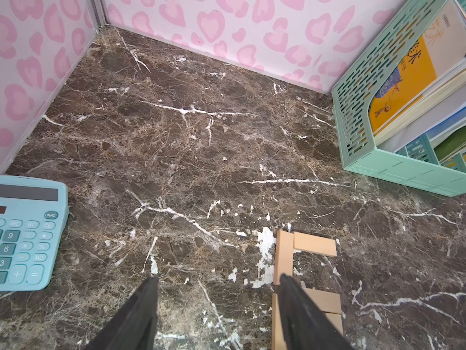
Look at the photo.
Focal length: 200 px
end effector tip to the light blue calculator distance: 34.3 centimeters
